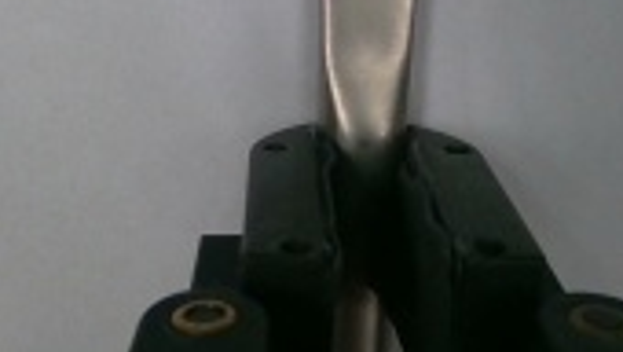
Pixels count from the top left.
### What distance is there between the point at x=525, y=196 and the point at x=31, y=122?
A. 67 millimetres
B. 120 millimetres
A

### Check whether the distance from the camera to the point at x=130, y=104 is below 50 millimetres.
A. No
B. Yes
A

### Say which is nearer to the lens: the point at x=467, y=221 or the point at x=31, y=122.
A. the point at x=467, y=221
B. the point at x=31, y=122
A

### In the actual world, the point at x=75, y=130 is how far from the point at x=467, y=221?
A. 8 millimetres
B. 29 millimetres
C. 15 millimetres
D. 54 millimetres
D

